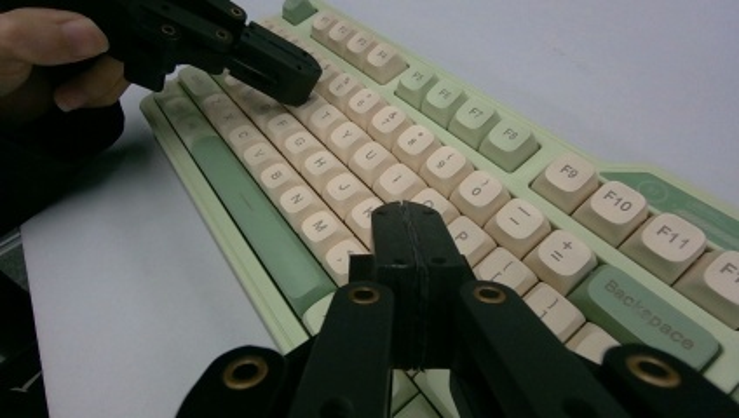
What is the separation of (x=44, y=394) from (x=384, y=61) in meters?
0.225

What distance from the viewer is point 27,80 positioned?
0.579ft

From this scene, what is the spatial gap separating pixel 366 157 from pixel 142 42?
0.345 feet

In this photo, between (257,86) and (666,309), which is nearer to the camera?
(666,309)

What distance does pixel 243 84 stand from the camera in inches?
8.89

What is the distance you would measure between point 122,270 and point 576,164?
0.218 m

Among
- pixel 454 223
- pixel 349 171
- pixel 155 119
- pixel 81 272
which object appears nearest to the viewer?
pixel 454 223

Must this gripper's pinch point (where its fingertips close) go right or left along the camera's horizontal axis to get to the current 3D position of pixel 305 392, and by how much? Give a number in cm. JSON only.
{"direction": "left", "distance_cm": 1.7}

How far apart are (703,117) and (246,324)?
0.238m

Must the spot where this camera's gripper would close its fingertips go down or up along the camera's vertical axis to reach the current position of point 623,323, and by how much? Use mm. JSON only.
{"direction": "down", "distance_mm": 26}

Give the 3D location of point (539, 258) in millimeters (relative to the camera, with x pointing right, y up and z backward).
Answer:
(59, -17, -131)

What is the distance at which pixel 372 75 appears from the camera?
208 mm

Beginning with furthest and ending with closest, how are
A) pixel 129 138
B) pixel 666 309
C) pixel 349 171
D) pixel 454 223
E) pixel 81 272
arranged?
1. pixel 129 138
2. pixel 81 272
3. pixel 349 171
4. pixel 454 223
5. pixel 666 309

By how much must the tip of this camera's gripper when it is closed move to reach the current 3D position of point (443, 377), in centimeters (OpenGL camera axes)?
(1.4, -4.2, -0.1)

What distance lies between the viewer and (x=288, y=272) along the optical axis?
145 millimetres

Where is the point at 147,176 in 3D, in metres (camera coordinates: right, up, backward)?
(-0.136, 0.021, -0.233)

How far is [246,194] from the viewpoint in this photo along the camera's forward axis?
17.5 cm

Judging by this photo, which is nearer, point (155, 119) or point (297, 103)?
point (297, 103)

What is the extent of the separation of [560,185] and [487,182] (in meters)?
0.027

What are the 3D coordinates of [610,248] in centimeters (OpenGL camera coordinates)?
(8.6, -1.3, -13.3)

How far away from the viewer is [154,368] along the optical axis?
16.1cm

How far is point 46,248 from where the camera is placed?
0.703 ft

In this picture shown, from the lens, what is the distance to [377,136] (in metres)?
0.182

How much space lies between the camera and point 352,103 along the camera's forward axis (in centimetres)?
19.4

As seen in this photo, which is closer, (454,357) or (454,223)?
(454,357)

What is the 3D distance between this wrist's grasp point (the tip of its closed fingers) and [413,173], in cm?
5.9

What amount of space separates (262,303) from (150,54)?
11.6 cm
